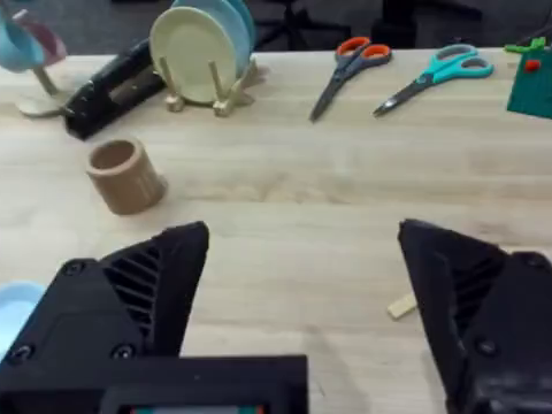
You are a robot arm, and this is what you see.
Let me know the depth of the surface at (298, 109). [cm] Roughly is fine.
Roughly 54 centimeters from the viewpoint.
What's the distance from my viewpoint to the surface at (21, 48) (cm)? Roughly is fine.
I'd estimate 51 centimeters.
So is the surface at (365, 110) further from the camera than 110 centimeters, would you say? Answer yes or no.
No
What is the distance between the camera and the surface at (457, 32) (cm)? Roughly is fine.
I'd say 222 centimeters.
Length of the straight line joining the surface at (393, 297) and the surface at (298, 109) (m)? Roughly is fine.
Looks like 0.28 meters.
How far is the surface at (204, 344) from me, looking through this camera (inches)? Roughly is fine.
Its depth is about 13 inches.
